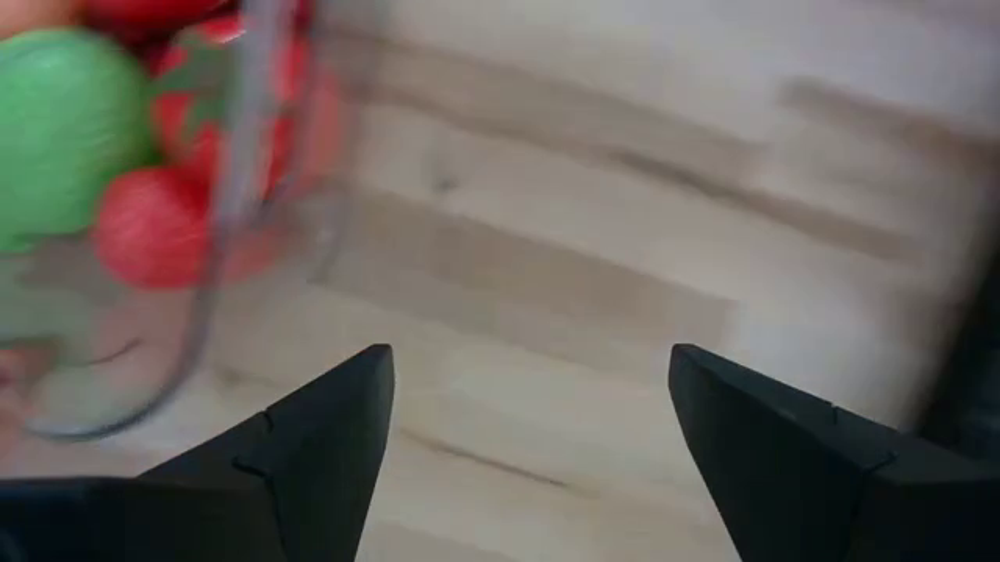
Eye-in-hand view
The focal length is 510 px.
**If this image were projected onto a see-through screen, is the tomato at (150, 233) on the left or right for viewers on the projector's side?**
left

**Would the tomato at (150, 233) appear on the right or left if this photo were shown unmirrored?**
left

